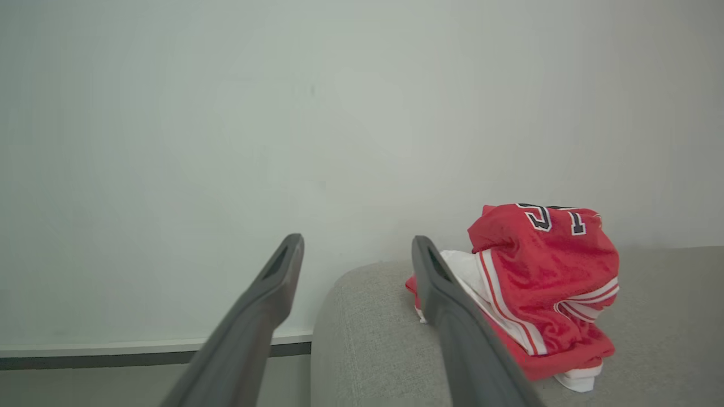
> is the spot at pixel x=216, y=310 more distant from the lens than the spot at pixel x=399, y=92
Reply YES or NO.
YES
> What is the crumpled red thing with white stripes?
It looks like a piece of clothing, such as a sports jersey.
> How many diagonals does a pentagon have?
A pentagon has five diagonals.
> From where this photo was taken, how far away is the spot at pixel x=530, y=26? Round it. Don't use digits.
forty-six centimetres
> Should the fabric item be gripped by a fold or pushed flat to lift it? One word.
Fold
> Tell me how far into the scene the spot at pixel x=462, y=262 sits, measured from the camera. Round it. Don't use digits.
thirty-one centimetres
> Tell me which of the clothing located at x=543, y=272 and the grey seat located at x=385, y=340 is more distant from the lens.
the grey seat
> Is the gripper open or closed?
It's open.
